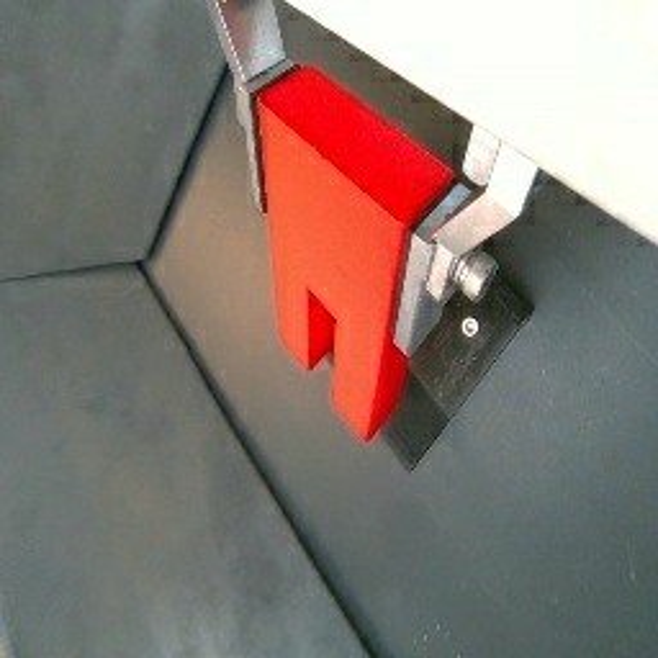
Query: Quick one: depth of the point at x=543, y=140? (in inches) A rough figure will do.
Result: about 3 inches
Query: Check if the point at x=60, y=263 is closer to camera than the point at x=553, y=602. Answer yes or no.
Result: no
Query: Compare the point at x=530, y=625 with the point at x=47, y=183: which one is closer to the camera?
Result: the point at x=530, y=625
